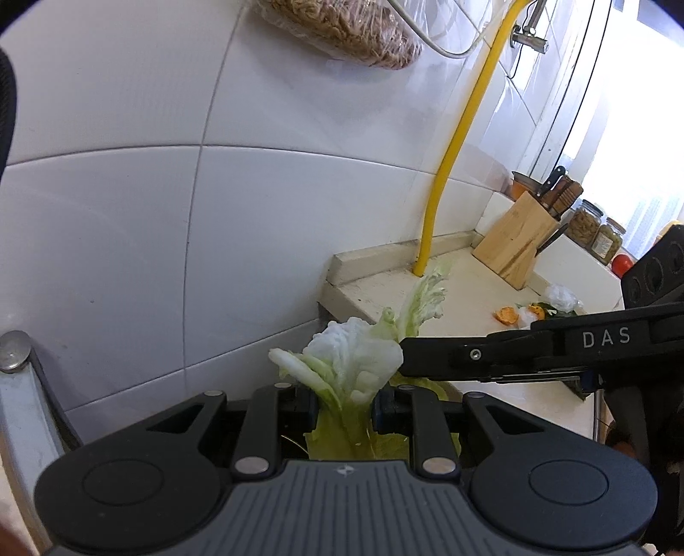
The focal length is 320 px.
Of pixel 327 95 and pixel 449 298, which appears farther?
pixel 449 298

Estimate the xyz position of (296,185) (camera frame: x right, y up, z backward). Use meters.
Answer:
(-0.047, 0.110, -0.300)

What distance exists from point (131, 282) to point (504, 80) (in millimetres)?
663

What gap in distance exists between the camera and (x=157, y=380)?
1.011ft

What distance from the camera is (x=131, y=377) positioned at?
0.902ft

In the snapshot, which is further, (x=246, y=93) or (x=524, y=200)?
(x=524, y=200)

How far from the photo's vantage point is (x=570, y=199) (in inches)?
21.85

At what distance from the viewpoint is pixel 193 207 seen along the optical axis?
0.762ft

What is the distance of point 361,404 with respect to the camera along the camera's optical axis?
4.69 inches

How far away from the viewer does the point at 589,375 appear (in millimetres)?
120

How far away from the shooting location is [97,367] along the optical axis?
234 mm

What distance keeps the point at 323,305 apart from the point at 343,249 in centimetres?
8.5

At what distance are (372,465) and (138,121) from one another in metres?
0.228

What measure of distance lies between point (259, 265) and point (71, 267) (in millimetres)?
196

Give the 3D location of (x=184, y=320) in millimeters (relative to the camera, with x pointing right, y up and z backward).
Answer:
(-164, -24, -297)

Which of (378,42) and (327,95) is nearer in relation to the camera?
(378,42)

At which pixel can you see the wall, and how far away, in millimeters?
(213, 235), 266 millimeters

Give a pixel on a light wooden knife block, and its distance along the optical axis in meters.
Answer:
(517, 248), 0.678 meters

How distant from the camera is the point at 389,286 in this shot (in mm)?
487

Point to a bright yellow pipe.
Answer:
(444, 169)
